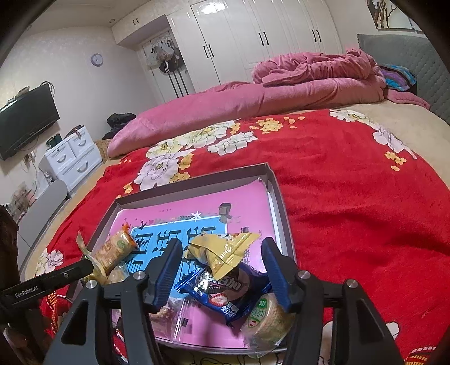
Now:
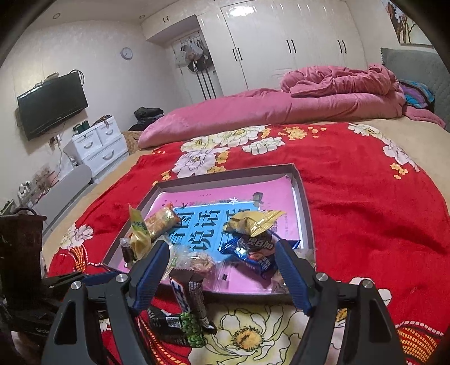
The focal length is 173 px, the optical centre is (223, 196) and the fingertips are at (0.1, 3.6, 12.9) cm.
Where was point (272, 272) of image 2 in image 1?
[241, 320]
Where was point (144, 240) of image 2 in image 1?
[97, 274]
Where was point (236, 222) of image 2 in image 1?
[197, 249]
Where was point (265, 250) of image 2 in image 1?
[230, 292]
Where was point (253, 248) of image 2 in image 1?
[216, 287]
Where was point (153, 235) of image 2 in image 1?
[109, 266]
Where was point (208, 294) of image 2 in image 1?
[165, 346]
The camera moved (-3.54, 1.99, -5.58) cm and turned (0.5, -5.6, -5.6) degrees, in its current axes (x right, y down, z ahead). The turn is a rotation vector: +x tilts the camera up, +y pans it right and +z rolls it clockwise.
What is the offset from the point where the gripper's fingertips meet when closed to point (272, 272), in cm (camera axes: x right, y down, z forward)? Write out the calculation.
In image 1: (241, 320)
Lens distortion: too large to triangulate
Estimated depth ≈ 16.2 cm
Right of the camera ≈ 5.1 cm
Down from the camera ≈ 7.9 cm
From the fingertips = (right, down, depth) − fingertips = (5.1, 7.9, 16.2) − (0.1, 3.6, 12.9) = (5.0, 4.3, 3.3) cm
Between the fingers? no
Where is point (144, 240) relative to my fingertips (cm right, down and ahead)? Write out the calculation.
In image 1: (97, 274)
Lens distortion: too large to triangulate
Estimated depth ≈ 22.3 cm
Right of the camera ≈ -11.2 cm
Down from the camera ≈ 6.3 cm
From the fingertips = (right, down, depth) − fingertips = (-11.2, 6.3, 22.3) − (0.1, 3.6, 12.9) = (-11.3, 2.7, 9.4) cm
Between the fingers? no
